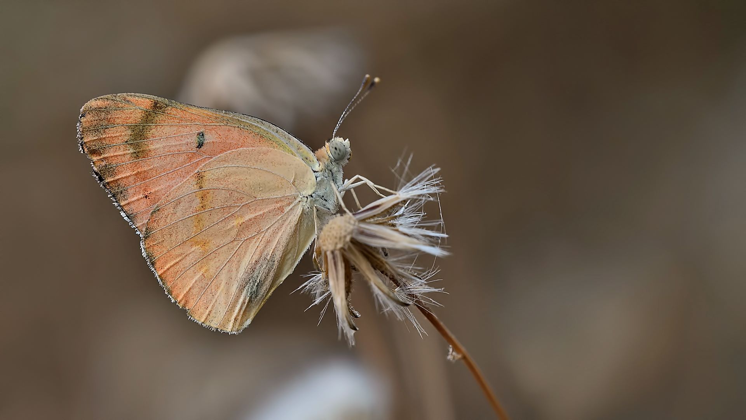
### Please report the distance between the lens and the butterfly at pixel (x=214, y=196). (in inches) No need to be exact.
2 in

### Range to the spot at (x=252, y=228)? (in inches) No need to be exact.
2 in

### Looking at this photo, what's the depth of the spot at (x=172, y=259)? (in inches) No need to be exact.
2 in

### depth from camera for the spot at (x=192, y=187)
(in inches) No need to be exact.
2 in

